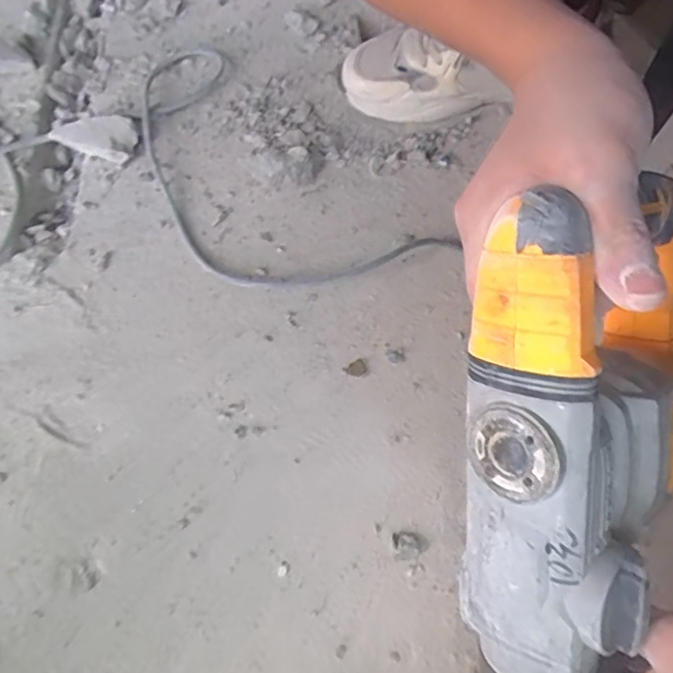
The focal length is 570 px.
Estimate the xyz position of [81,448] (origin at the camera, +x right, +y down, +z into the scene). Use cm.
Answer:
(-21.3, 9.3, 47.5)

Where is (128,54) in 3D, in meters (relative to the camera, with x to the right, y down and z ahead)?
(-0.256, -0.346, 0.699)

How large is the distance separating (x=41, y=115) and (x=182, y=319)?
33.7 centimetres

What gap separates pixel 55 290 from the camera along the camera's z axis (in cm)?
54.0

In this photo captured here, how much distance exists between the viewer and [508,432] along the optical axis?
0.260m

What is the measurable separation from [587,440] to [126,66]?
26.77 inches

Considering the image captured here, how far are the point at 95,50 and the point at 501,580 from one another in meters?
0.741

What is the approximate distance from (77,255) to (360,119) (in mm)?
331

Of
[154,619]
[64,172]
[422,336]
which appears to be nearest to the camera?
[154,619]

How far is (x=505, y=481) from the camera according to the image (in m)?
0.267

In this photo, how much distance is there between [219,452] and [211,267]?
7.00 inches

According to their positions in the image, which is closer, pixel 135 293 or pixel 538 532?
pixel 538 532

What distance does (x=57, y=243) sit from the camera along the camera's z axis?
22.59 inches

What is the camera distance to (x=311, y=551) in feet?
1.455

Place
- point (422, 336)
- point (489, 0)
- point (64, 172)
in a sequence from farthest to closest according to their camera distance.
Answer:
point (64, 172) → point (422, 336) → point (489, 0)

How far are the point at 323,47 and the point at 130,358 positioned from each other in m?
0.438

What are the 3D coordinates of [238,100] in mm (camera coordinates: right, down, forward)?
(-112, -269, 649)

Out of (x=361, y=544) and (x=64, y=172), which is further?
(x=64, y=172)

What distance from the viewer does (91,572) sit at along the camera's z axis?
0.438 meters

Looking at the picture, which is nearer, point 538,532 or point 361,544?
point 538,532

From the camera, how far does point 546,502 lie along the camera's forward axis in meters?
0.255

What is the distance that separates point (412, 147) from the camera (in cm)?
60.4

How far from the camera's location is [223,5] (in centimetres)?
72.9
